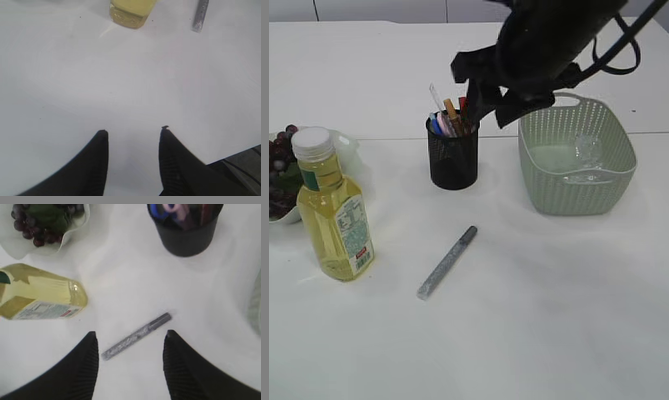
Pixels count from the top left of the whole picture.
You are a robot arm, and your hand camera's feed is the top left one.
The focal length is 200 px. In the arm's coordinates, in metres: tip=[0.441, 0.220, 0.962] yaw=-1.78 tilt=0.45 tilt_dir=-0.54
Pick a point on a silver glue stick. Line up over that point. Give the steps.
Silver glue stick: at (199, 16)
Where the gripper would land: (113, 118)
Error right in the picture ≈ 0.143 m
Error up in the picture ≈ 0.171 m
Picture right, in the arm's axes = (cos(yaw), sin(yaw)) = (cos(-1.78), sin(-1.78)) = (-0.208, -0.978)
Picture up, in the arm's axes = (-sin(yaw), cos(yaw)) = (0.978, -0.208)
Move = error right * picture right + error up * picture up = 0.143 * (-0.208, -0.978) + 0.171 * (0.978, -0.208) = (0.137, -0.175) m
New position = tip + move = (0.441, 0.220) + (0.137, -0.175) = (0.578, 0.045) m
Distance to move = sqrt(0.137^2 + (-0.175)^2) = 0.222 m
Lined up to begin with (within 0.02 m)? 0.222 >= 0.02, so no
